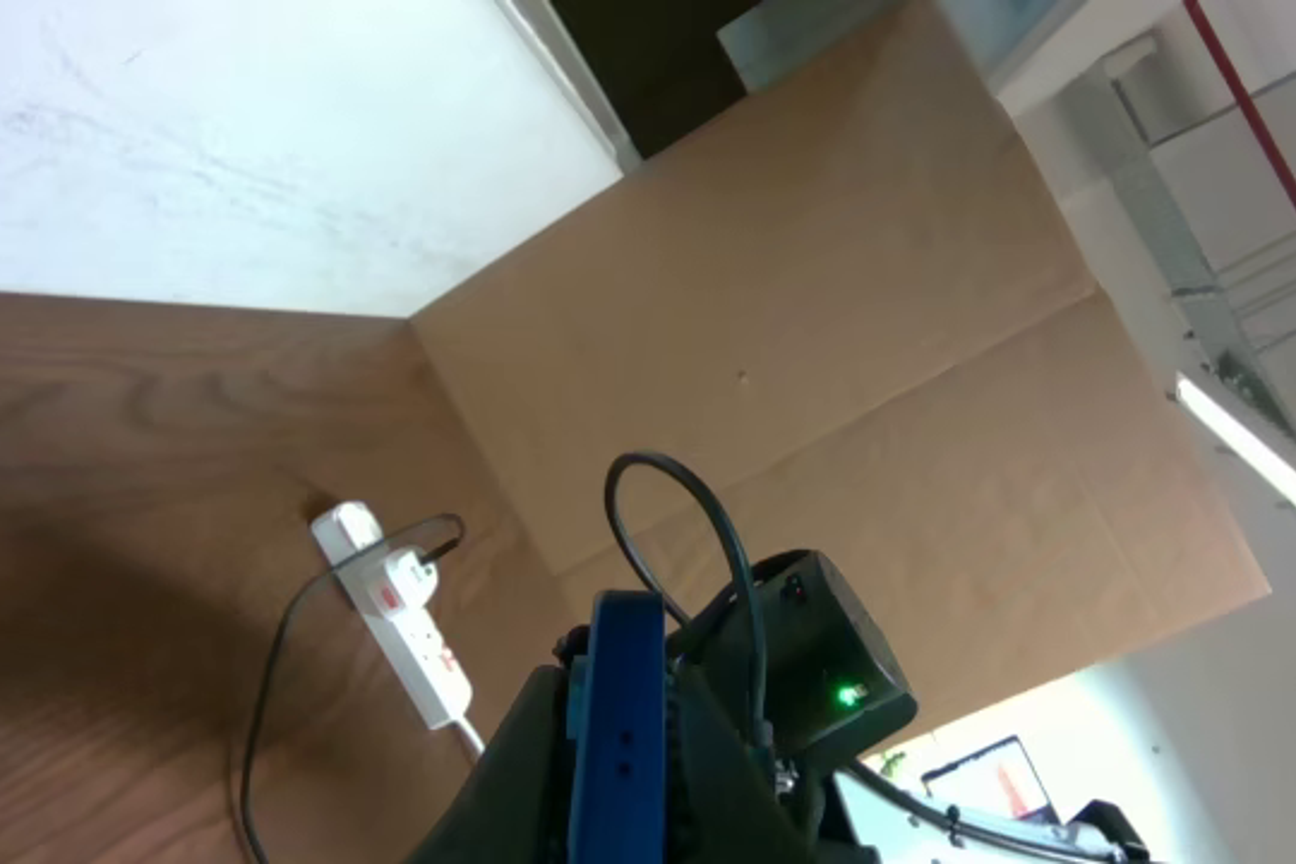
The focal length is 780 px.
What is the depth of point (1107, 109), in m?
2.872
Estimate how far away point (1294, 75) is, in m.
2.405
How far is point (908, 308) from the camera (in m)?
0.930
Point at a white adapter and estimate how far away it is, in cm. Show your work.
Location: (387, 579)
Edge pixels: (344, 502), (467, 705)
Size in pixels = √((467 − 344)² + (705 − 502)²) = 237 px
Actual size ≈ 20.7 cm
Depth = focal length × actual size / size in pixels = 780 × 20.7 / 237 = 68.1 cm
